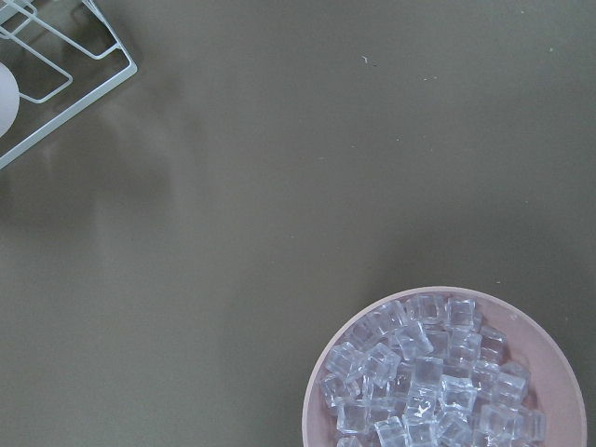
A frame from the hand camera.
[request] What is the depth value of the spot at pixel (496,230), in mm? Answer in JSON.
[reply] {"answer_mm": 404}
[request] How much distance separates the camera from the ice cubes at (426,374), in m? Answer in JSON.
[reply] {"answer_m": 0.341}
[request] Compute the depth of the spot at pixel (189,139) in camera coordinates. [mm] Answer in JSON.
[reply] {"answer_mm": 424}
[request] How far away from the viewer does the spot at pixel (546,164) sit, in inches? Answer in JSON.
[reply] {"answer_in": 16.0}
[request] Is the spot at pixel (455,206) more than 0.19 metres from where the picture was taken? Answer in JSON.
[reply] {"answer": true}
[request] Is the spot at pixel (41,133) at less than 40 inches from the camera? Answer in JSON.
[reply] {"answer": true}
